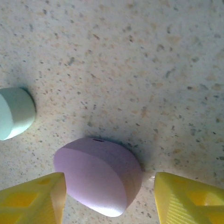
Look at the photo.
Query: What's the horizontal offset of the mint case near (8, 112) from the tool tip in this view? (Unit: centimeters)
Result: Left 8.1 cm
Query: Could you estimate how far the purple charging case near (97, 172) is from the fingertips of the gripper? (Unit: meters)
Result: Around 0.009 m
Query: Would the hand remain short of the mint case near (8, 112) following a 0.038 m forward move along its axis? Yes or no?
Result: Yes
